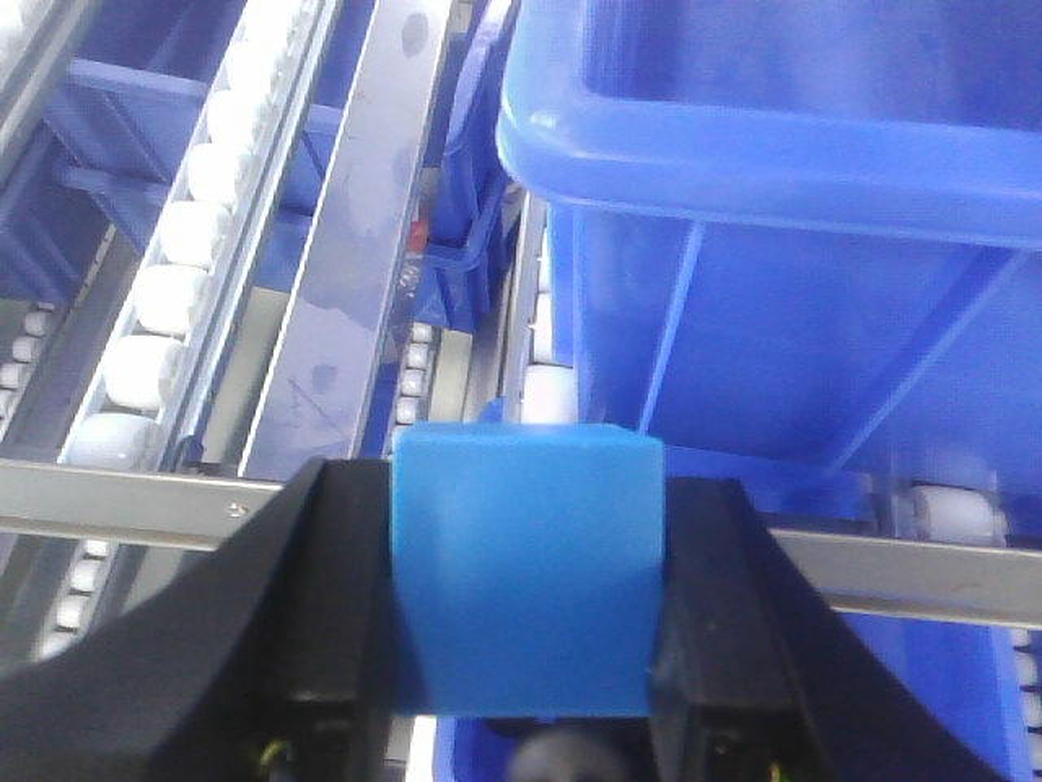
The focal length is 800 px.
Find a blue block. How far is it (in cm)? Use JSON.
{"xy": [526, 528], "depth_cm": 9.8}
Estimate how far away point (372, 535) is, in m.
0.100
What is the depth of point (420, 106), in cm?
37.3
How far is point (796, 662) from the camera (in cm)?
7.8
